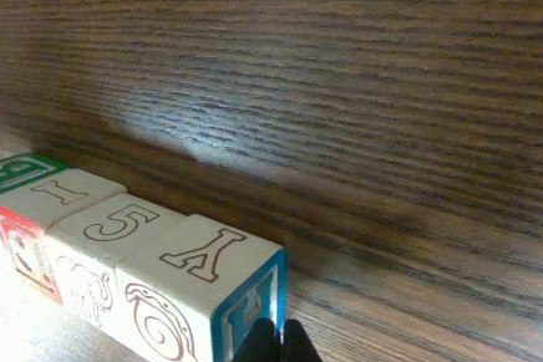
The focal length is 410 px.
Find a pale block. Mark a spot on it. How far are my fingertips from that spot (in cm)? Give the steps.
Where the fingertips would meet: at (274, 338), depth ≈ 9.5 cm
Pale block: at (108, 229), depth ≈ 11.3 cm
Ahead = object depth - fingertip depth = 11.3 - 9.5 = 1.8 cm
Right of the fingertips ≈ -4.7 cm
Down from the fingertips ≈ -2.4 cm
Total distance = √(ahead² + right² + down²) = √(1.8² + (-4.7)² + (-2.4)²) = 5.6 cm
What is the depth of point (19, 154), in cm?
15.5
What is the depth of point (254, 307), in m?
0.10
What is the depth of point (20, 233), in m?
0.12
